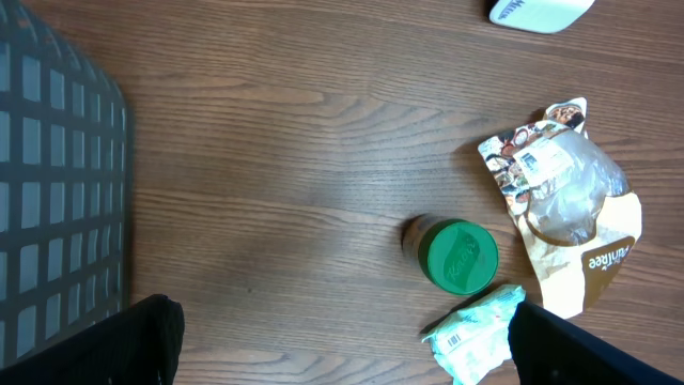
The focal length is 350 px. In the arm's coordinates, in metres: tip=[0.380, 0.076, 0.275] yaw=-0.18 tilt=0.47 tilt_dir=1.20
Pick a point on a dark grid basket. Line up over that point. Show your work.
Dark grid basket: pixel (65, 112)
Going straight down, the gripper lands at: (316, 225)
Error right in the image ≈ -0.165 m
Error up in the image ≈ 0.084 m
Image right, in the arm's axes = (cos(yaw), sin(yaw)) = (cos(-0.18), sin(-0.18)) = (0.984, -0.179)
Image up, in the arm's axes = (-sin(yaw), cos(yaw)) = (0.179, 0.984)
Move = error right * image right + error up * image up = -0.165 * (0.984, -0.179) + 0.084 * (0.179, 0.984) = (-0.147, 0.112) m
Goal = tip + move = (0.380, 0.076) + (-0.147, 0.112) = (0.233, 0.188) m
Length of the move = sqrt((-0.147)^2 + 0.112^2) = 0.185 m
Lined up to begin with (within 0.02 m)? 0.185 >= 0.02, so no
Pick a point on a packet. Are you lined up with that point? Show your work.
Packet: pixel (573, 204)
Going straight down, the gripper lands at: (316, 225)
Error right in the image ≈ 0.266 m
Error up in the image ≈ 0.026 m
Image right, in the arm's axes = (cos(yaw), sin(yaw)) = (cos(-0.18), sin(-0.18)) = (0.984, -0.179)
Image up, in the arm's axes = (-sin(yaw), cos(yaw)) = (0.179, 0.984)
Move = error right * image right + error up * image up = 0.266 * (0.984, -0.179) + 0.026 * (0.179, 0.984) = (0.266, -0.022) m
Goal = tip + move = (0.380, 0.076) + (0.266, -0.022) = (0.646, 0.054) m
Length of the move = sqrt(0.266^2 + (-0.022)^2) = 0.267 m
Lined up (within 0.02 m)? 0.267 >= 0.02, so no
